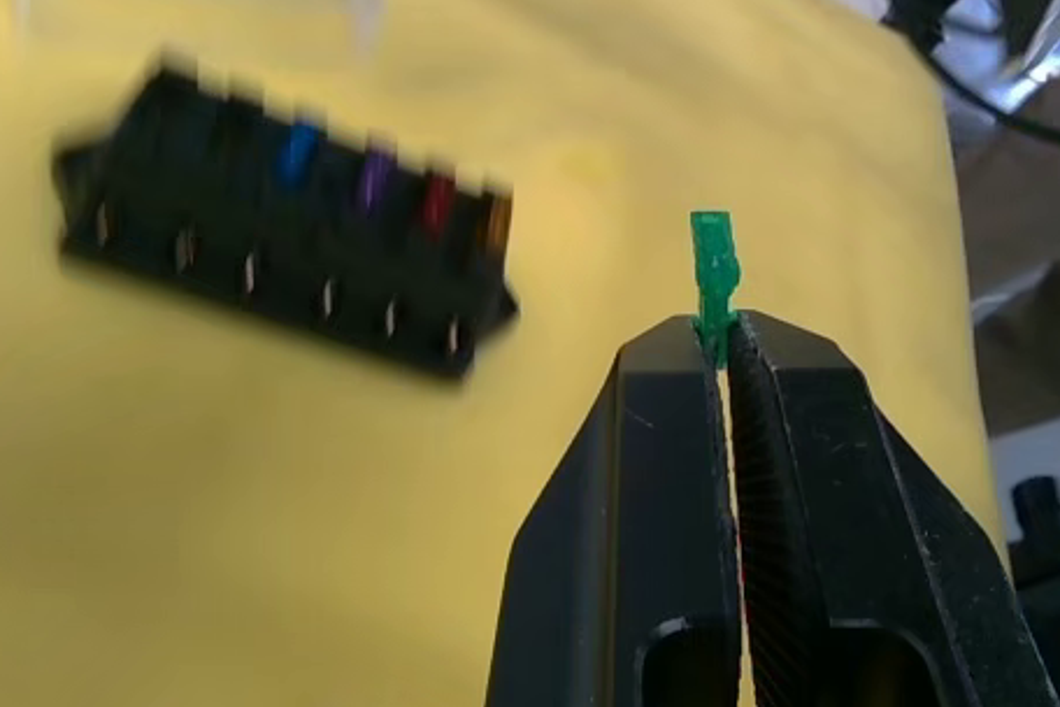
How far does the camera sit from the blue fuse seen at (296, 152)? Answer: Somewhere near 20.9 centimetres.
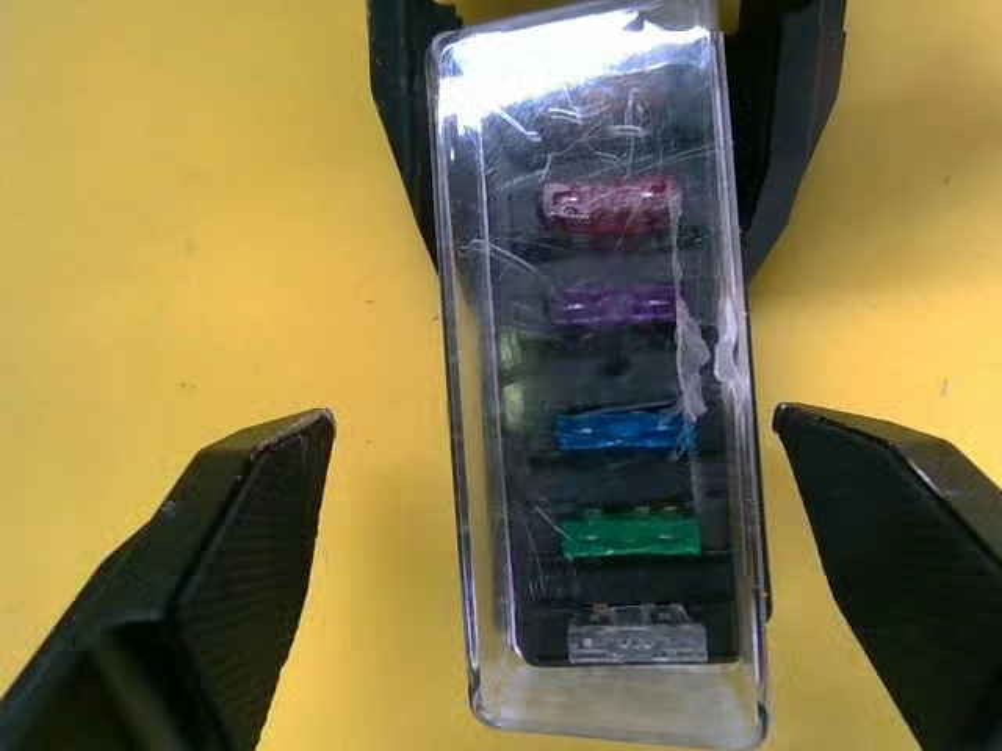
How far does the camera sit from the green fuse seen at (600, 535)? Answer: Somewhere near 9.8 centimetres.
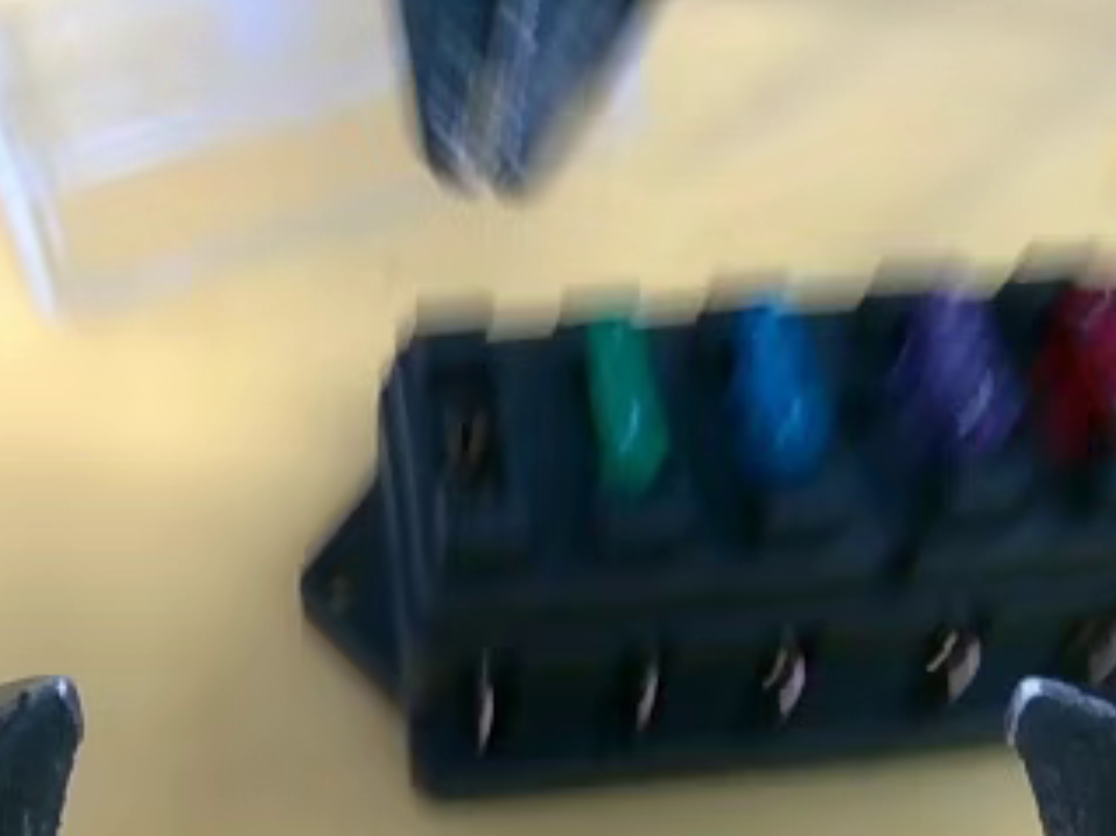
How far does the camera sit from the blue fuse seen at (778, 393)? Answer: Somewhere near 13.8 centimetres.
